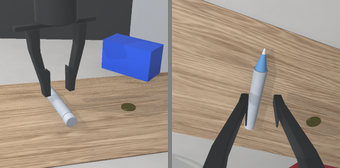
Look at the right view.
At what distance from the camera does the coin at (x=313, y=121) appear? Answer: I'd estimate 23.1 cm.
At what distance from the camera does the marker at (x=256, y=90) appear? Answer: I'd estimate 17.6 cm.
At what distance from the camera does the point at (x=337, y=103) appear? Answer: I'd estimate 21.0 cm.
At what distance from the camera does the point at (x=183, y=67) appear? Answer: I'd estimate 17.7 cm.
